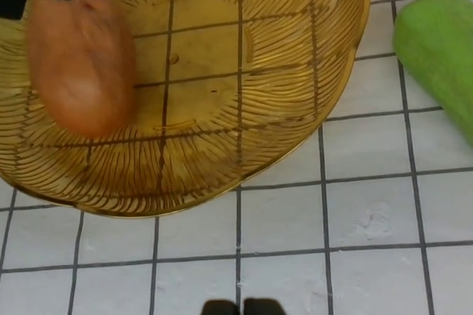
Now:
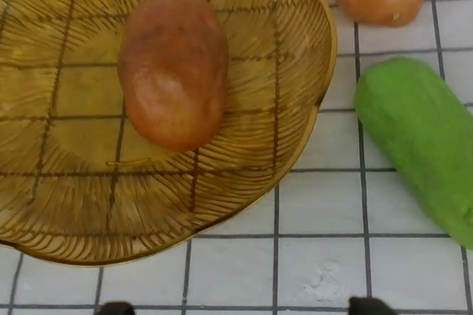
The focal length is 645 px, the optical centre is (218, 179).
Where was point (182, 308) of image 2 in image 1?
[236, 256]
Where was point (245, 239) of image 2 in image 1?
[293, 188]
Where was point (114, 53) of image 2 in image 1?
[153, 24]
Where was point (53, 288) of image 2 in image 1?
[112, 247]
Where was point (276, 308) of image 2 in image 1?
[328, 249]
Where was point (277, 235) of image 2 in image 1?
[324, 181]
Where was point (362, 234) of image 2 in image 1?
[410, 173]
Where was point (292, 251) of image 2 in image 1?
[340, 195]
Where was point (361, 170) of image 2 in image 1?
[404, 112]
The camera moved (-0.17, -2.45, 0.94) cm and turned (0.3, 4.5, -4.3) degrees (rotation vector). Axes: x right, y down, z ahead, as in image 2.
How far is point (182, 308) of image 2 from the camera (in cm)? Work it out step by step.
Same point in image 1: (236, 256)
Lens distortion: small
Without the rotation = (236, 256) rotated by (-0.3, -4.5, 4.3) degrees = (179, 259)
Parallax in y = 259 − 308 = -49 px
Pixels from centre = 259 − 179 = 80 px
Depth = (focal length × move down − pixels from centre × move ahead) ÷ parallax = (645 × (-2.45) − 80 × 0.94) ÷ (-49) = (-1580.25 − 75.2) ÷ (-49) = -1655.45 ÷ (-49) = 33.8 cm
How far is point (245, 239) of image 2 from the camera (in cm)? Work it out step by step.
Same point in image 1: (293, 188)
Lens distortion: small
Without the rotation = (293, 188) rotated by (-0.3, -4.5, 4.3) degrees = (241, 195)
Parallax in y = 195 − 239 = -44 px
Pixels from centre = 195 − 179 = 16 px
Depth = (focal length × move down − pixels from centre × move ahead) ÷ parallax = (645 × (-2.45) − 16 × 0.94) ÷ (-44) = (-1580.25 − 15.04) ÷ (-44) = -1595.29 ÷ (-44) = 36.3 cm
